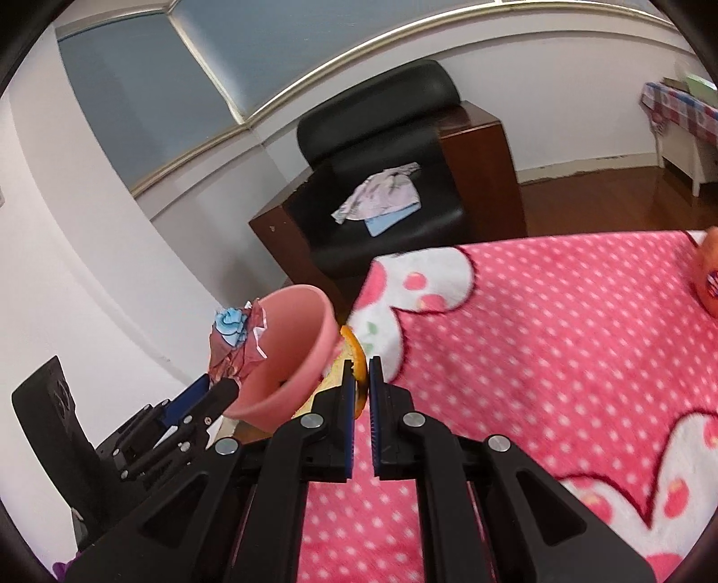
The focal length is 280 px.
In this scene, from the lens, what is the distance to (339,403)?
9.0 centimetres

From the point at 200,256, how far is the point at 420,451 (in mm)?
1301

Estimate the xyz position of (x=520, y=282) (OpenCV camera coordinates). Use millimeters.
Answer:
(168, -14, 256)

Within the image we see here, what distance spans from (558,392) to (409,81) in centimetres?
126.2

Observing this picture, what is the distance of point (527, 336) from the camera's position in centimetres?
21.5

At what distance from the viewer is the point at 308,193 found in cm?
101.0

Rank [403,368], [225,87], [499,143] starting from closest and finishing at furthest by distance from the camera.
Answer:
[403,368] → [499,143] → [225,87]

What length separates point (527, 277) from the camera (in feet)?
0.836

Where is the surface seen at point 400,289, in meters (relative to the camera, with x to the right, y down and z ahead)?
(0.049, -0.007, 0.342)

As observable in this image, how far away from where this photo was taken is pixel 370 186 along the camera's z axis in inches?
38.04

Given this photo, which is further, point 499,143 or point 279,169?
point 279,169

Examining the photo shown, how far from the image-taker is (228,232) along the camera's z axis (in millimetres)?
1248

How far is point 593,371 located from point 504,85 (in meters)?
1.407

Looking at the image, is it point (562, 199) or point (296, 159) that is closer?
point (562, 199)

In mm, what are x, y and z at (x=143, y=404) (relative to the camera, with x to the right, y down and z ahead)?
(-761, 384, 690)

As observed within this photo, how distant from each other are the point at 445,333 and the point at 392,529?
7.38 inches

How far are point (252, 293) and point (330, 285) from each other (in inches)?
20.52

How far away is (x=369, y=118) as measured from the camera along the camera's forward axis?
41.74 inches

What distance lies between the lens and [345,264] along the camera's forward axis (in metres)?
0.913

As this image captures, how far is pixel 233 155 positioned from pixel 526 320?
154.8 cm

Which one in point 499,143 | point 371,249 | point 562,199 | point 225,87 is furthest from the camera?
point 225,87

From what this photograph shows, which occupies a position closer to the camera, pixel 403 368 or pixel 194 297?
pixel 403 368

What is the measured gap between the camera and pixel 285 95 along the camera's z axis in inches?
45.98
